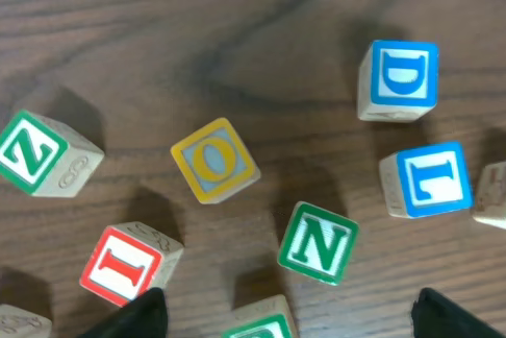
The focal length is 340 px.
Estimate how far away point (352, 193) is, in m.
0.179
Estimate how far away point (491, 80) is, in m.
0.182
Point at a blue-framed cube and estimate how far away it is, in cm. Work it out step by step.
Location: (427, 189)
Opposite edges: (419, 148), (432, 215)
Size in pixels = sqrt((432 - 419)^2 + (215 - 148)^2) = 68 px
Actual size ≈ 3.0 cm
Distance from the camera = focal length * actual size / size in pixels = 340 * 3.0 / 68 = 15.0 cm
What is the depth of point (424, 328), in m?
0.089
